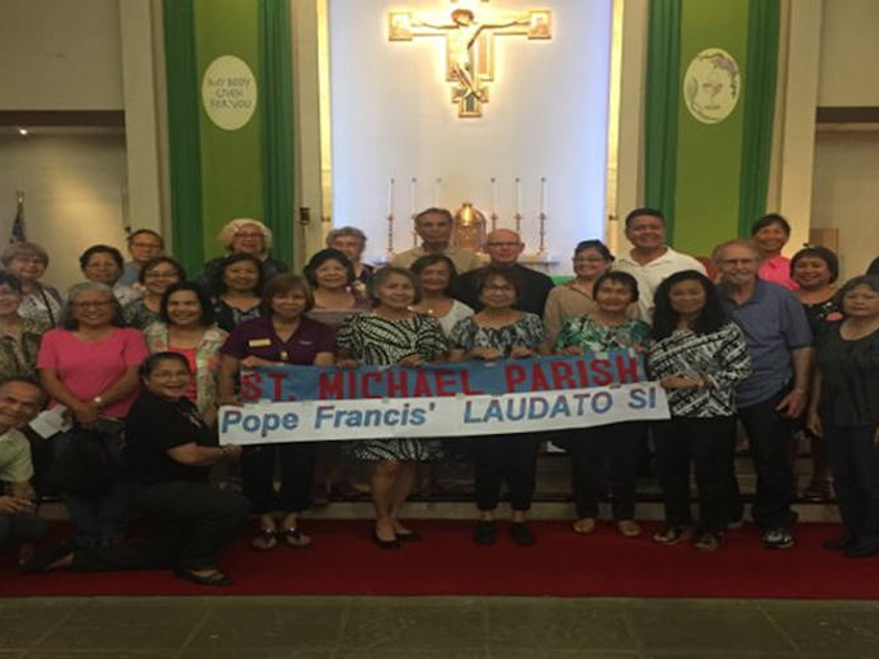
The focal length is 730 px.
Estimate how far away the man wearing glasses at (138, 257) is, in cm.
478.9
